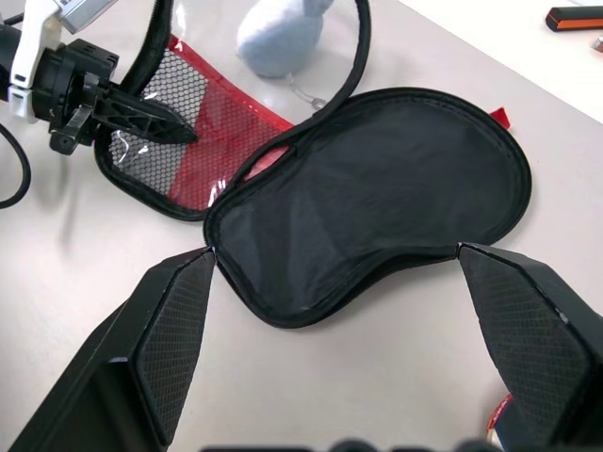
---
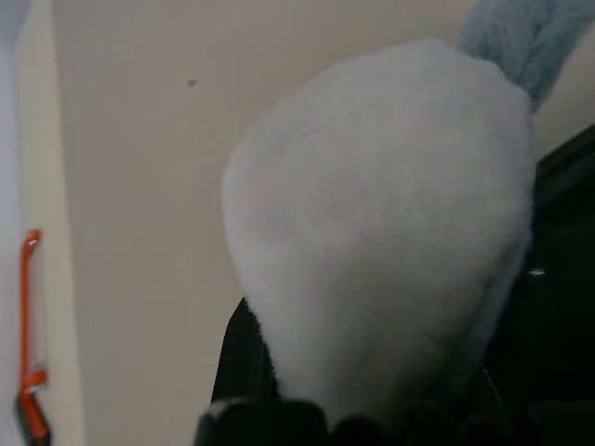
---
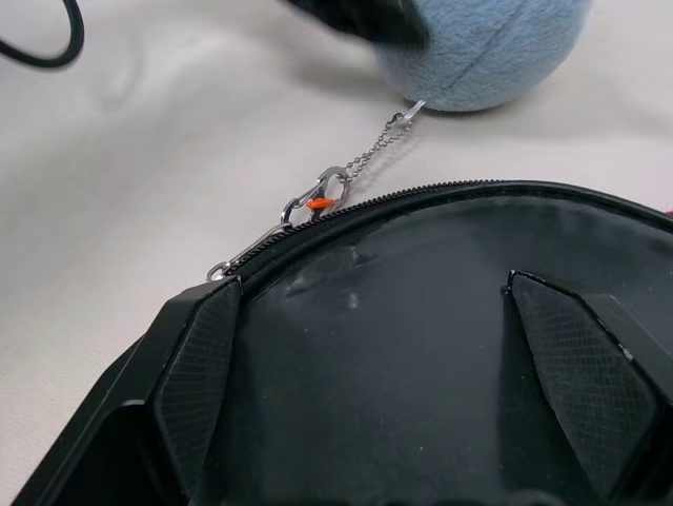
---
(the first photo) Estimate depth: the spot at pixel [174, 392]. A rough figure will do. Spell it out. Three inches.
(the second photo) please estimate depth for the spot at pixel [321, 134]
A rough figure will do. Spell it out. Three inches.
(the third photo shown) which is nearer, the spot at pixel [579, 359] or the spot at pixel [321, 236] The spot at pixel [579, 359].
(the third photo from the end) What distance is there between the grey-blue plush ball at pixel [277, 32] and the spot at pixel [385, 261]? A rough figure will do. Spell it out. Nine inches.
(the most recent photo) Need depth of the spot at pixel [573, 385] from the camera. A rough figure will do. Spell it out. Three inches.
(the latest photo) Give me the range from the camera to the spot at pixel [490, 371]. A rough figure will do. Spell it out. Four inches.
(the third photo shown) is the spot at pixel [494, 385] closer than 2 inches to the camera No.
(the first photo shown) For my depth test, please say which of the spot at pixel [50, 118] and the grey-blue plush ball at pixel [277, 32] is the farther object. The grey-blue plush ball at pixel [277, 32].
